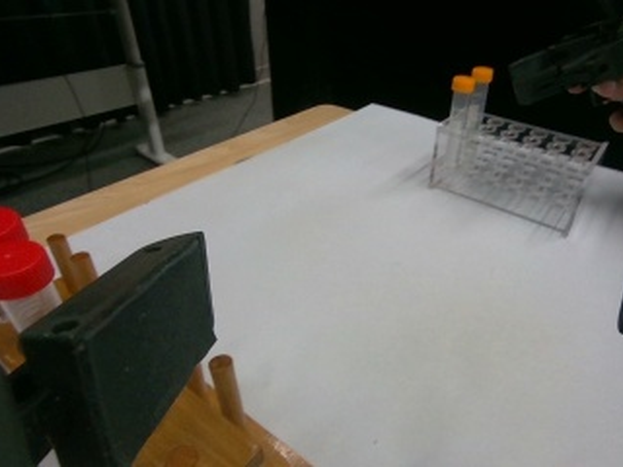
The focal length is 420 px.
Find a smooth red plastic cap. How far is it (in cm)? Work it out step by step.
Position in the image: (12, 269)
Opposite edges: (1, 243), (24, 297)
Size in pixels = √((24 − 1)² + (297 − 243)²) = 59 px
Real size ≈ 2.1 cm
Distance from the camera = focal length × real size / size in pixels = 420 × 2.1 / 59 = 14.9 cm
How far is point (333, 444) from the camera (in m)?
0.229
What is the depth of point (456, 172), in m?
0.457
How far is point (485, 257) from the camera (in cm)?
37.4
